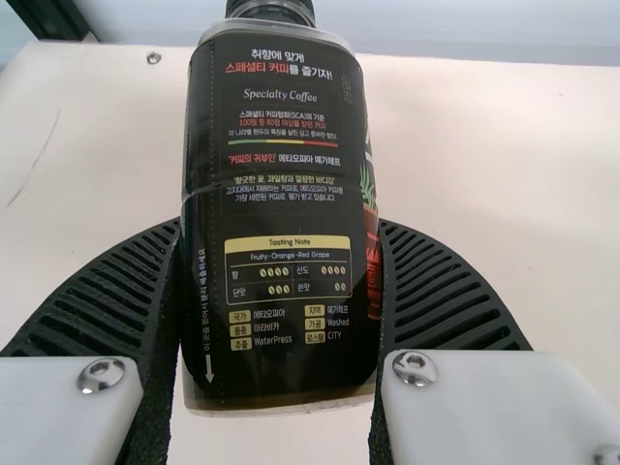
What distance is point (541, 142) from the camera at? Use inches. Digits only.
9.9
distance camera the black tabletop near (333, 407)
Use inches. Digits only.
No black tabletop visible.
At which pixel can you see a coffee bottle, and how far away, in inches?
(282, 193), 3.7 inches
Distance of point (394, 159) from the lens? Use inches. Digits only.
10.4
